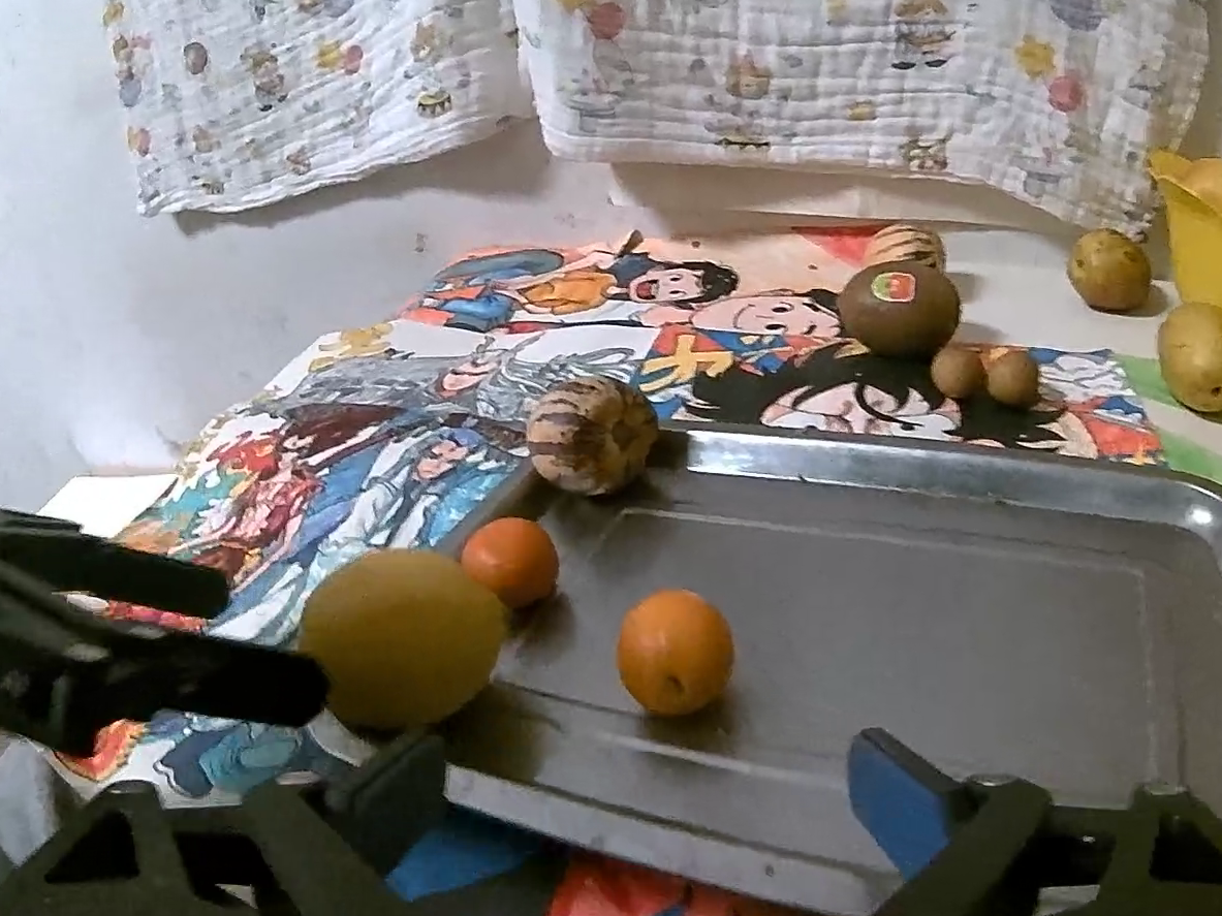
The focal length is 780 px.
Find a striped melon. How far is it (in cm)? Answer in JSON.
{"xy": [591, 437], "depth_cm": 29.9}
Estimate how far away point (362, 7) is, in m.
0.485
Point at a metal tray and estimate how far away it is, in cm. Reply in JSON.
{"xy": [1051, 585], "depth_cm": 23.7}
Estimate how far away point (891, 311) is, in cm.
36.4
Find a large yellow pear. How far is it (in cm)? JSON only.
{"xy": [401, 636], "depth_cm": 20.5}
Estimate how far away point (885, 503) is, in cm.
29.0
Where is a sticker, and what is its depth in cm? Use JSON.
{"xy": [894, 286], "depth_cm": 36.3}
